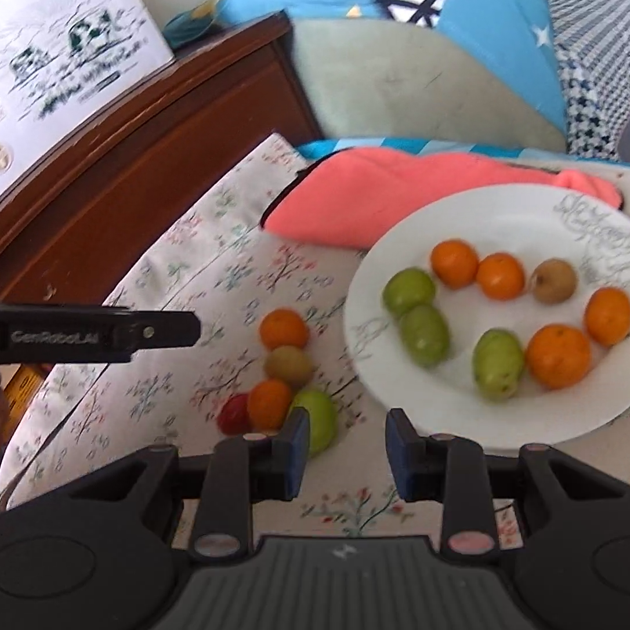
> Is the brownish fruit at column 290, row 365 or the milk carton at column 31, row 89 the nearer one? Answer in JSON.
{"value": "brownish fruit"}
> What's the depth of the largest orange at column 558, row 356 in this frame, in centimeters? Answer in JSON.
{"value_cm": 18.9}
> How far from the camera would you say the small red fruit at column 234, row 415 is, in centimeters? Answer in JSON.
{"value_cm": 25.5}
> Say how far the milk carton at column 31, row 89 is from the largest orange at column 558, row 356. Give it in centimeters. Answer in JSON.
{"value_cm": 50.3}
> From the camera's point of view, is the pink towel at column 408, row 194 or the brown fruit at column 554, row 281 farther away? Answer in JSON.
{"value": "pink towel"}
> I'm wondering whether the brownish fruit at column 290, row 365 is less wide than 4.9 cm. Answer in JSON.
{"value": true}
